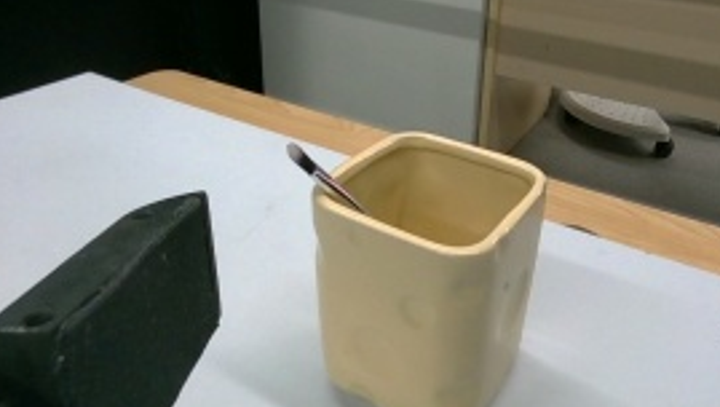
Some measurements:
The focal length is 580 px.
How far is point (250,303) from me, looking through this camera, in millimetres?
about 344mm
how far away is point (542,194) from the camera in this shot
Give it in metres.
about 0.237m
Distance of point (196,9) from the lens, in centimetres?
about 151.9cm
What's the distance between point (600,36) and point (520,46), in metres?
about 0.212m
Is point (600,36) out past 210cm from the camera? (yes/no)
no
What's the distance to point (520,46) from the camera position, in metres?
about 1.450m
